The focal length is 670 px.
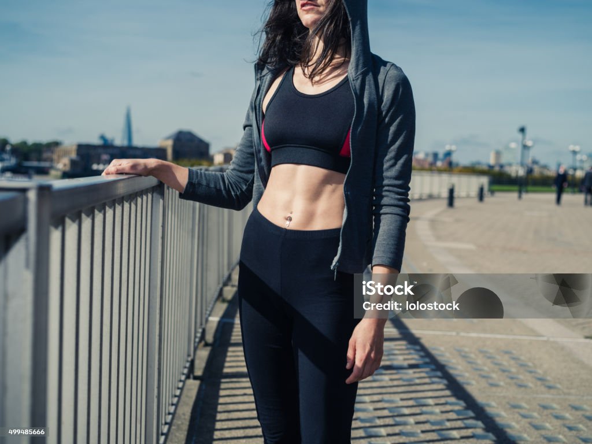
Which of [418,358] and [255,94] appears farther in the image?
[418,358]

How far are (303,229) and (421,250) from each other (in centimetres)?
990

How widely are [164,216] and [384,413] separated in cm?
188

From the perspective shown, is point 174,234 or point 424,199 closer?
point 174,234

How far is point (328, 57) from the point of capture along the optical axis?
7.15 ft

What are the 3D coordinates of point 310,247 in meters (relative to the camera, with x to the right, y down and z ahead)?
(0.04, 0.08, 2.01)

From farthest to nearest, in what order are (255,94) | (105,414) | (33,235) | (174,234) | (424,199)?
1. (424,199)
2. (174,234)
3. (255,94)
4. (105,414)
5. (33,235)

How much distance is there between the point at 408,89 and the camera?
6.70ft

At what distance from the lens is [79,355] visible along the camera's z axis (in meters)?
1.65

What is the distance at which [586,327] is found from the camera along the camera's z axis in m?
6.33

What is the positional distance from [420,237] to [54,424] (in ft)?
42.3

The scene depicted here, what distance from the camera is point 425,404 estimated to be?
13.5ft

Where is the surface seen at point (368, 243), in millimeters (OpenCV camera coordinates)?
(224, 67, 2059)

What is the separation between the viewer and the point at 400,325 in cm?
625

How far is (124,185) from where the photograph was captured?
6.59 ft

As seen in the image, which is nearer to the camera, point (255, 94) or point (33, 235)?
point (33, 235)

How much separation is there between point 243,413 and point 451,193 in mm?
23854

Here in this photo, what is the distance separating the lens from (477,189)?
4428cm

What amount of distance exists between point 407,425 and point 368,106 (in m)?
2.36

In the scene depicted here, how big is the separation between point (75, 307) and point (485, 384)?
3.65 meters

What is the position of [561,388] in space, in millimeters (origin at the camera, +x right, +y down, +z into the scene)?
(1814, 1141, 4555)

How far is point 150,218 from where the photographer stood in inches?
105

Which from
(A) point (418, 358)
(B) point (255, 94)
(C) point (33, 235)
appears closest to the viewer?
(C) point (33, 235)
